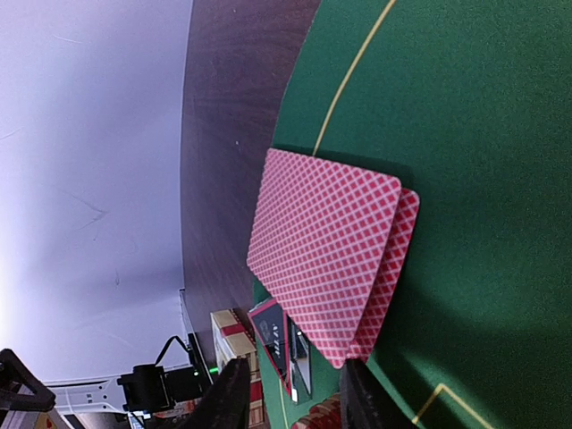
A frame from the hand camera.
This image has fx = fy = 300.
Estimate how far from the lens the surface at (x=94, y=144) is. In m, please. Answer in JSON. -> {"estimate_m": 0.426}
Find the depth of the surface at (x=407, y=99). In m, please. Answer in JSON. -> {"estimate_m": 0.076}
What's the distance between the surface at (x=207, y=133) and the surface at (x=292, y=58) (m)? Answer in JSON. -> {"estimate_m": 0.174}
